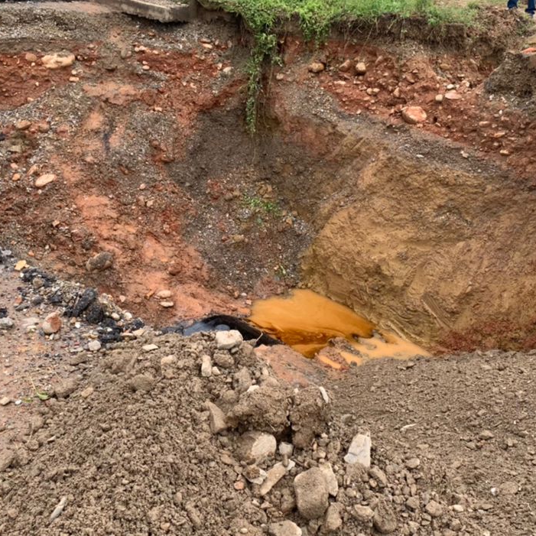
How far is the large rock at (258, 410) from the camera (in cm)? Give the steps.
Endpoints: (225, 412), (289, 412)
Real span ≈ 32.9 cm
Apparent span = 289 - 225 = 64 px
Focal length ≈ 630 px
Distance = focal length · real span / apparent span = 630 · 32.9 / 64 = 323.9 cm
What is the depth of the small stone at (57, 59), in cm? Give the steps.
Endpoints: (41, 62), (75, 58)
Real span ≈ 37.4 cm
Apparent span = √((75 - 41)² + (62 - 58)²) = 34 px
Distance = focal length · real span / apparent span = 630 · 37.4 / 34 = 693.0 cm
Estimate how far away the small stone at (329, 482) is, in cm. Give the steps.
Endpoints: (323, 464), (336, 495)
Real span ≈ 17.0 cm
Apparent span = √((336 - 323)² + (495 - 464)²) = 34 px
Distance = focal length · real span / apparent span = 630 · 17.0 / 34 = 315.0 cm
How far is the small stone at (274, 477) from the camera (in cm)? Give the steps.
Endpoints: (285, 466), (257, 494)
Real span ≈ 19.6 cm
Apparent span = √((285 - 257)² + (494 - 466)²) = 40 px
Distance = focal length · real span / apparent span = 630 · 19.6 / 40 = 308.7 cm
